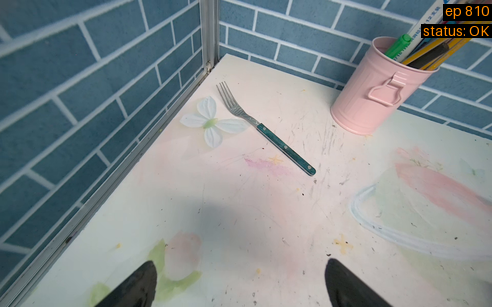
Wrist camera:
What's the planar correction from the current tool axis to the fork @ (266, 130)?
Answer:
right by 4.9 cm, up by 0.8 cm
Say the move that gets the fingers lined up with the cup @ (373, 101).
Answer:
right by 22.1 cm, up by 5.2 cm
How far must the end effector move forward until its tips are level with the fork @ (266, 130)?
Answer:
23.1 cm
